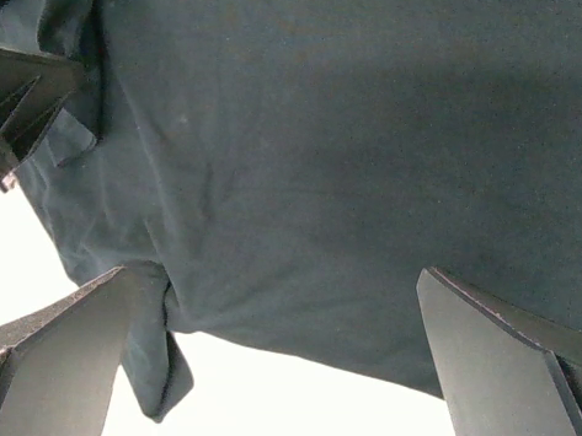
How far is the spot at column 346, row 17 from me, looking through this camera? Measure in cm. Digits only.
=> 21.8
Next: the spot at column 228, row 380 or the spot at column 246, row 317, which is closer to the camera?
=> spot at column 246, row 317
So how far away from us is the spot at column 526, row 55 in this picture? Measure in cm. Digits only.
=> 18.4
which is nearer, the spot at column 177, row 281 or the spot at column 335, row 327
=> spot at column 335, row 327
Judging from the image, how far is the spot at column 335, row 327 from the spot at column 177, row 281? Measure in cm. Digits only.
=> 11.5
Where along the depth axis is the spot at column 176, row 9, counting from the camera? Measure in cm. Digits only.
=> 27.2
